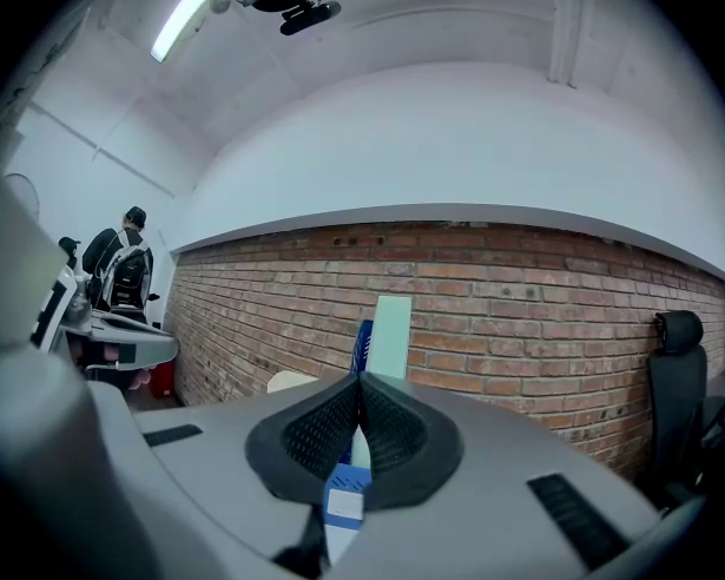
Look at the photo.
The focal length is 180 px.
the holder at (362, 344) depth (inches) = 14.6
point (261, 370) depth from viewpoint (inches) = 27.8
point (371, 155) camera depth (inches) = 23.5
